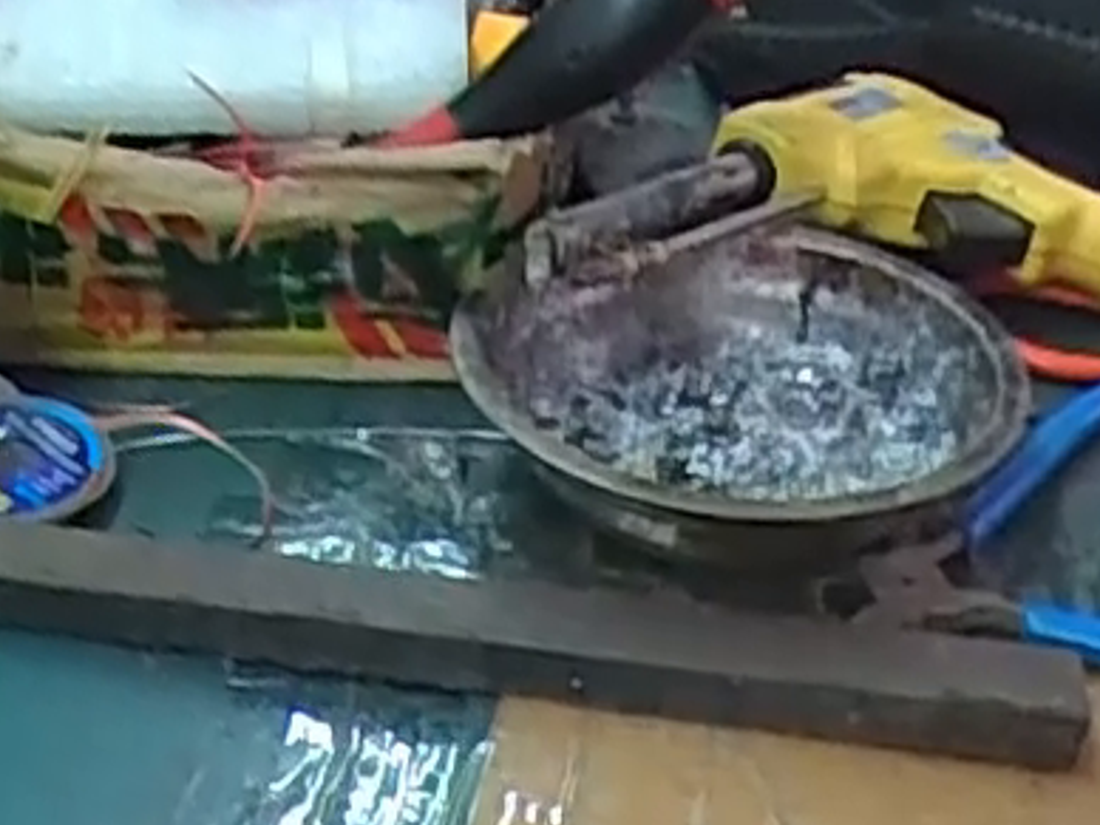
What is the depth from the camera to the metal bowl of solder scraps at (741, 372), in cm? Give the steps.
Opposite edges: (493, 422), (1024, 364)
Actual span across the line of sight ≈ 12.7 cm
Apparent span = √((1024 − 493)² + (422 − 364)²) = 534 px
Focal length ≈ 1670 px
Depth = focal length × actual span / apparent span = 1670 × 12.7 / 534 = 39.7 cm
